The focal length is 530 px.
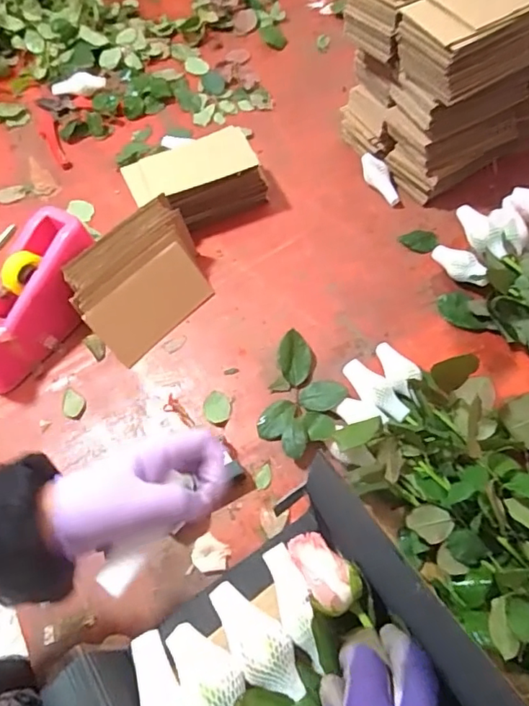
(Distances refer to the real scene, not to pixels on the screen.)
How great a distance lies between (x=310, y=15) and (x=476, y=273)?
0.64 metres

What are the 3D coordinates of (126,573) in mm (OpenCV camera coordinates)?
(-90, 145, 355)

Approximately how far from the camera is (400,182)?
0.70 m

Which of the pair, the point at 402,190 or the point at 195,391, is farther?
the point at 402,190

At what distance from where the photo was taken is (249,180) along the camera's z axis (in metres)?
0.68

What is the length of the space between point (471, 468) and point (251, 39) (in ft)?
2.64

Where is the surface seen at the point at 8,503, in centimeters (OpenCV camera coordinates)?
(-15.7, 9.2, 33.3)

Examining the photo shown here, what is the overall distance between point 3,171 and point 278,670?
2.543ft

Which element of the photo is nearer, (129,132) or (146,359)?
(146,359)

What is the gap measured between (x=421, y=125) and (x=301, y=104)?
309 mm

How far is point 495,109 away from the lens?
62.0cm

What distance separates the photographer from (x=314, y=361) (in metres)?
0.59

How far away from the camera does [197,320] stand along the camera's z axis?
2.109 ft

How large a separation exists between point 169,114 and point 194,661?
75.8 centimetres

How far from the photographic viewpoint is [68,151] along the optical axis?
0.81m

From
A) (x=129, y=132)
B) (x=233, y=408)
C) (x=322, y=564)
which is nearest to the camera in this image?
(x=322, y=564)

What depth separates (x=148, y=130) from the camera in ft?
2.66

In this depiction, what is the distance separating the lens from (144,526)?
0.35m

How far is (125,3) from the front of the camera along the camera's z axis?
3.263ft

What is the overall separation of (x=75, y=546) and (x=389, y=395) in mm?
323

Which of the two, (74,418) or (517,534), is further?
(74,418)

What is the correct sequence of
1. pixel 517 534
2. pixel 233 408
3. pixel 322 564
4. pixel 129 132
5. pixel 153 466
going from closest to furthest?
pixel 322 564 < pixel 153 466 < pixel 517 534 < pixel 233 408 < pixel 129 132

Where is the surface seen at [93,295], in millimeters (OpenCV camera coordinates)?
(-191, -64, 595)
